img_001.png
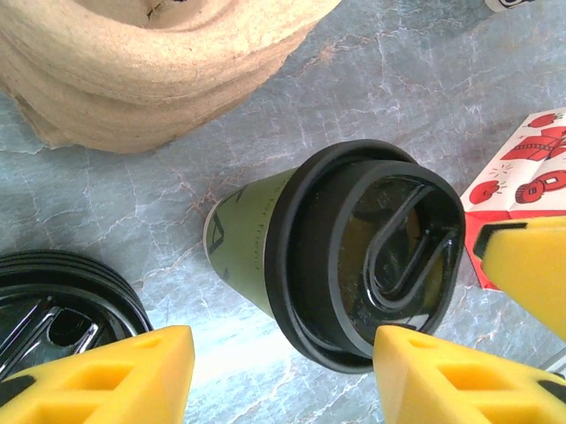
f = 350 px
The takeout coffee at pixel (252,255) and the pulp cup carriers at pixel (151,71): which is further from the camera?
takeout coffee

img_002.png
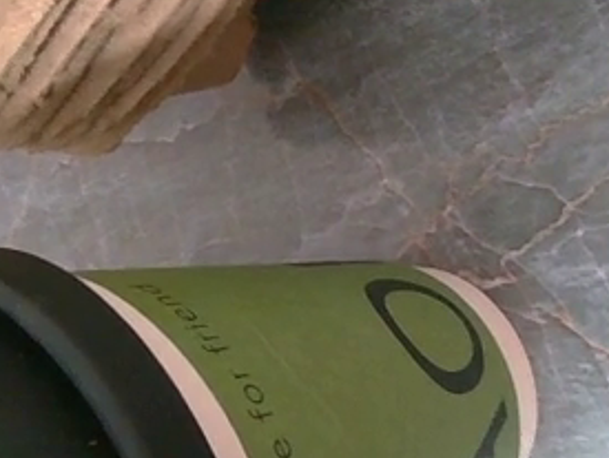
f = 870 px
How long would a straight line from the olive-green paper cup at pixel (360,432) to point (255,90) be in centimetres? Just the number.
12.5

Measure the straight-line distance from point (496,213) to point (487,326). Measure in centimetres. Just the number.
2.6

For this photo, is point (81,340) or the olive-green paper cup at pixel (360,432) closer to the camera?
point (81,340)

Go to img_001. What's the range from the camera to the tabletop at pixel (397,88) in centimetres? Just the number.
30.3

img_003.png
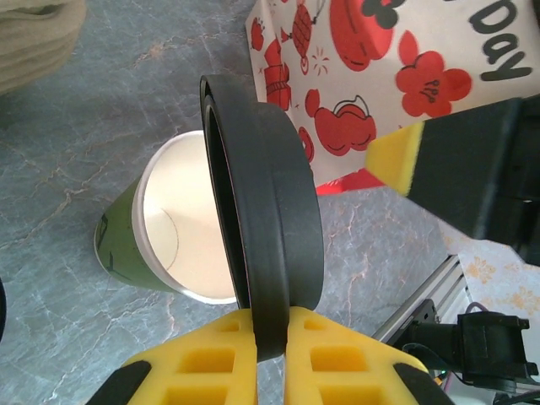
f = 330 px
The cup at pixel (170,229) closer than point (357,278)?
yes

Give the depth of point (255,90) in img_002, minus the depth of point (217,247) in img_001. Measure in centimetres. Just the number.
4.8

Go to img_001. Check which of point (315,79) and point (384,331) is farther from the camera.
point (315,79)

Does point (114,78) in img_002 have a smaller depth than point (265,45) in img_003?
yes

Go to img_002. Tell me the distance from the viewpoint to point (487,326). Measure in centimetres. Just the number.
17.0

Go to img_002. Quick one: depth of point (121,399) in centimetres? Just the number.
9.2

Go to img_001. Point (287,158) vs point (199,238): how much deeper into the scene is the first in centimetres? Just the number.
3.3

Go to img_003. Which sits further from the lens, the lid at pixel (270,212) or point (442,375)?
point (442,375)

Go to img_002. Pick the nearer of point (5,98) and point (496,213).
point (5,98)

